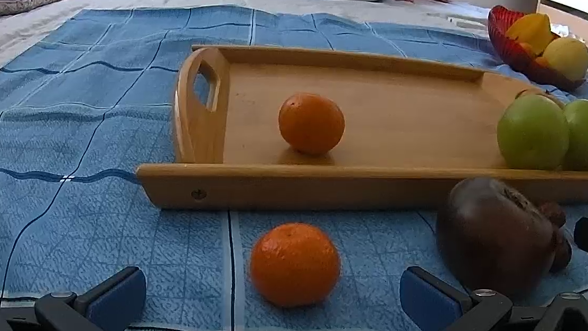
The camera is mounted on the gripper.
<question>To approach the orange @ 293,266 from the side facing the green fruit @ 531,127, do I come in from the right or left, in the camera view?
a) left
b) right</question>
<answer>b</answer>
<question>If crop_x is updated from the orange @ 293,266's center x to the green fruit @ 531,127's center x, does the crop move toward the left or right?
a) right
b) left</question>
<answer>a</answer>
